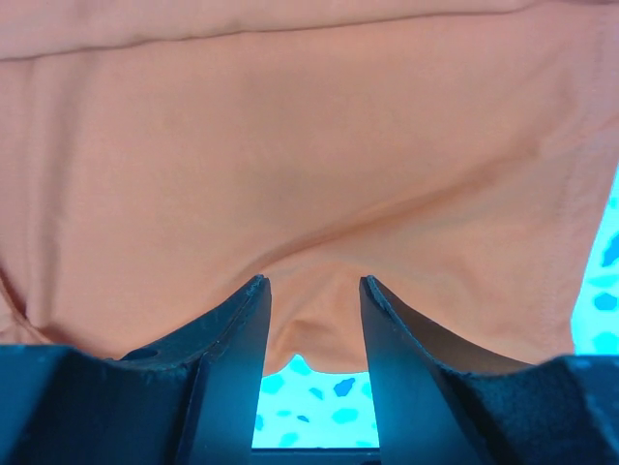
Range to the spot at pixel x=591, y=283, in millimeters? No need to be exact. Reply in plain English. The range from the camera to the spot at pixel x=591, y=283 is 213 mm.
I'd like the distance from the camera to the spot at pixel x=113, y=289. I need it in millimeters. No need to be exact. Reply in plain English. The distance between the lens and the spot at pixel x=113, y=289 is 233 mm.
what depth is the spot at pixel x=53, y=189 at
I need it in millimeters. No need to be exact. Reply in plain English. The camera sees the spot at pixel x=53, y=189 at a depth of 206 mm.
